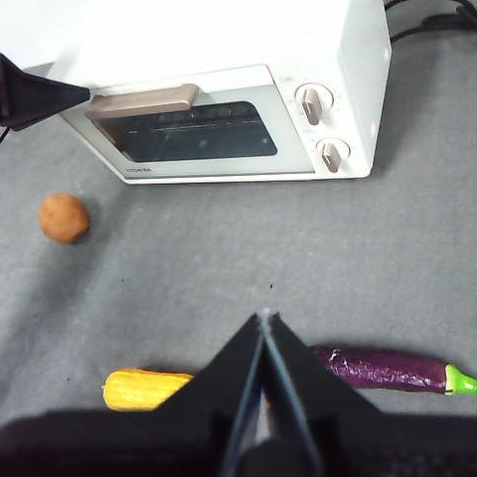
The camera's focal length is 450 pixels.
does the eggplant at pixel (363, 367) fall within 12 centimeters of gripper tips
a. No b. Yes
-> a
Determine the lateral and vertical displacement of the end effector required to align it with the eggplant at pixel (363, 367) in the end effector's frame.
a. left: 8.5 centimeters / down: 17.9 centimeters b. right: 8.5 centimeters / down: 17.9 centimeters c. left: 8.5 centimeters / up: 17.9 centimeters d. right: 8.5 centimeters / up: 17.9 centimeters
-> b
